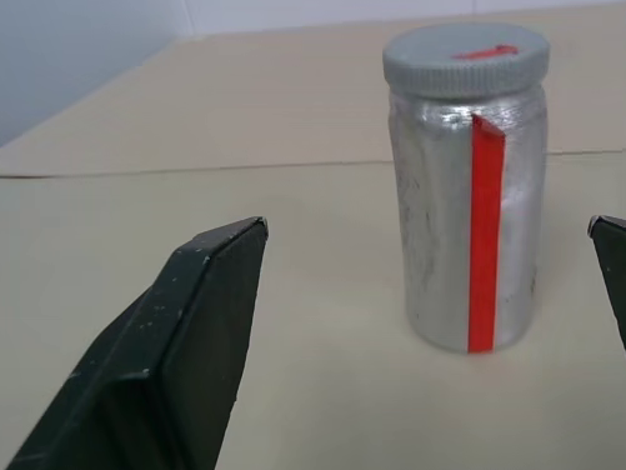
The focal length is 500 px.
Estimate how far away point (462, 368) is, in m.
0.18
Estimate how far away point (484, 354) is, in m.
0.18
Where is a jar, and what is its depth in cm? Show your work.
Position in the image: (469, 219)
Opposite edges: (396, 188), (542, 188)
Size in pixels = 542 - 396 = 146 px
Physical size: about 4.7 cm
Depth = focal length * physical size / size in pixels = 500 * 4.7 / 146 = 16.1 cm
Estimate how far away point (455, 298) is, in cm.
17.0
